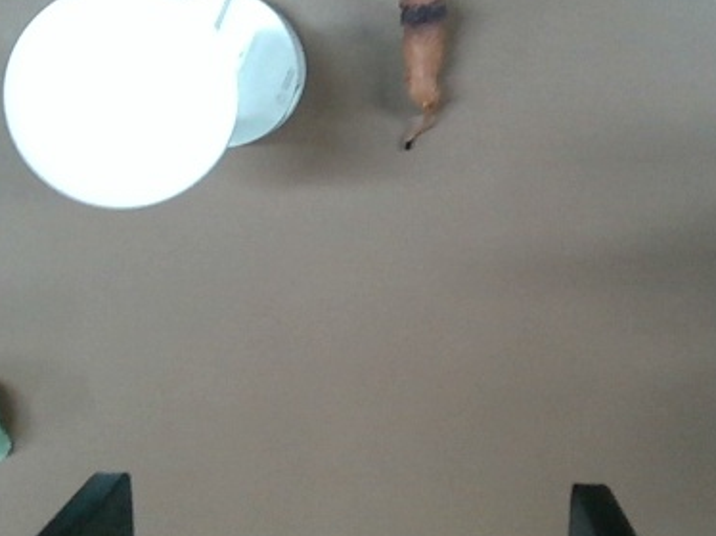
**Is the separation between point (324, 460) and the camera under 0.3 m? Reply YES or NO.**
NO

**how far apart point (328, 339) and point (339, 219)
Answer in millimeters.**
107 mm

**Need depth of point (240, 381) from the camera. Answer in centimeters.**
66.5 cm

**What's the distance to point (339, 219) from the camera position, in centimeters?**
61.9 cm

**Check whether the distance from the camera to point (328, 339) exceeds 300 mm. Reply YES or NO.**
YES

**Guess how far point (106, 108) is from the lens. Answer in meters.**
0.382 m

